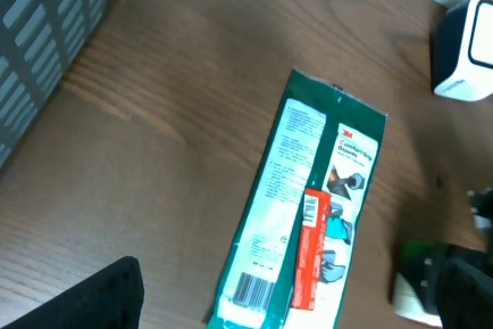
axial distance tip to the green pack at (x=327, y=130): 32.8 cm
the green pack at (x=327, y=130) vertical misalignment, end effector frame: Down 10.2 cm
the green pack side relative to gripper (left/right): Right
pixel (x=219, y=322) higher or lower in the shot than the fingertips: Lower
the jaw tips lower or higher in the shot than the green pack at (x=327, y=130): Lower
